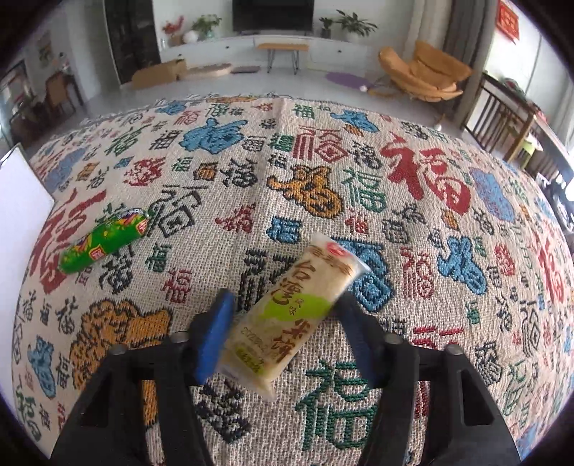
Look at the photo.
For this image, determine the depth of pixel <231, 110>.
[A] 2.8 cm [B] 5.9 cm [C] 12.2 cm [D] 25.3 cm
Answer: [D] 25.3 cm
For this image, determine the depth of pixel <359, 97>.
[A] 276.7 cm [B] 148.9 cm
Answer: [B] 148.9 cm
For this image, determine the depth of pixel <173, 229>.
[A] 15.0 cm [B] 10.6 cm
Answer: [A] 15.0 cm
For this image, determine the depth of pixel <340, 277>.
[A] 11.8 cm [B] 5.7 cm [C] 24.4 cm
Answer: [A] 11.8 cm
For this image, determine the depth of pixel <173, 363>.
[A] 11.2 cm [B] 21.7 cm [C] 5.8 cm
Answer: [C] 5.8 cm
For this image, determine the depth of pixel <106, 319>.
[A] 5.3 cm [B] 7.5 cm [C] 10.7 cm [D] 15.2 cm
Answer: [C] 10.7 cm
